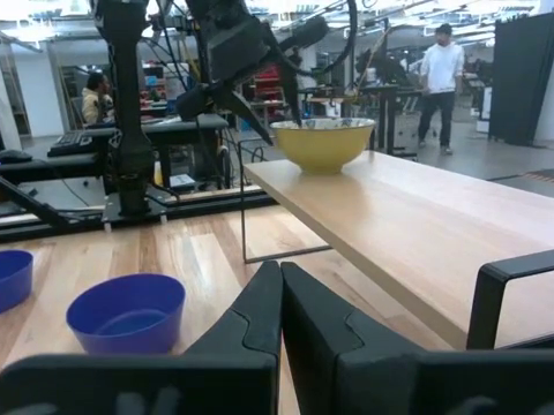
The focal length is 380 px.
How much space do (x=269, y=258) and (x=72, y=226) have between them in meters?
0.408

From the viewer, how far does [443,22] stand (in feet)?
14.896

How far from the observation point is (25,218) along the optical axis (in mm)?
717

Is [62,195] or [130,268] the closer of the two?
[130,268]

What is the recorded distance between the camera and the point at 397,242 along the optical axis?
246mm

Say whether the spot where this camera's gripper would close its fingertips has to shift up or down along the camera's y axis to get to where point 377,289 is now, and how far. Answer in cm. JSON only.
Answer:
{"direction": "down", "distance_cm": 8.2}

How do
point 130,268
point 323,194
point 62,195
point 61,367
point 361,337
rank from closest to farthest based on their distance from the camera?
1. point 61,367
2. point 361,337
3. point 323,194
4. point 130,268
5. point 62,195

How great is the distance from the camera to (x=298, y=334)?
83mm

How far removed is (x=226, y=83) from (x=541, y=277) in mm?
323

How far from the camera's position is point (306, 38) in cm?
38.3

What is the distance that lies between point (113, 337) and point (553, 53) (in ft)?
18.992

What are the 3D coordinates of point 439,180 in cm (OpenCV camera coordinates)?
(15.9, -2.7, 38.5)

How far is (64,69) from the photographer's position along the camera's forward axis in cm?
377.5

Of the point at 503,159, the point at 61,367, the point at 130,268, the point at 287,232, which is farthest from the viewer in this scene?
the point at 503,159

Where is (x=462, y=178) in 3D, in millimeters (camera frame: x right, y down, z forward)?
(185, -30, 394)

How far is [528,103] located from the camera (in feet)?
15.423

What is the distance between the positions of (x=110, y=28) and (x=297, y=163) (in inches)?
15.48

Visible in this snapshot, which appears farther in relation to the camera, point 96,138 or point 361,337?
point 96,138

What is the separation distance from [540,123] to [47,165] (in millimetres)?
5534

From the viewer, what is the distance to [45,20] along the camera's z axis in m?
3.671

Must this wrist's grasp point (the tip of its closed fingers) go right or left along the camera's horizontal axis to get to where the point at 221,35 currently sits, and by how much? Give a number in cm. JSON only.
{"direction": "left", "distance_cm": 5.6}

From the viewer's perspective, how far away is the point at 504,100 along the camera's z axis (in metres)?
4.784

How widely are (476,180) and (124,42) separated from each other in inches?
21.42

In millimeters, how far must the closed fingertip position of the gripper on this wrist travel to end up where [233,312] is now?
37

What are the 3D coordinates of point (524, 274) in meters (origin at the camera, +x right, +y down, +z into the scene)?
(0.086, 0.024, 0.139)

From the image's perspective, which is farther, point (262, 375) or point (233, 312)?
point (233, 312)

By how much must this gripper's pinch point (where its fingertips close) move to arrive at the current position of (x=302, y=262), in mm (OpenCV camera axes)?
(36, 60, 442)
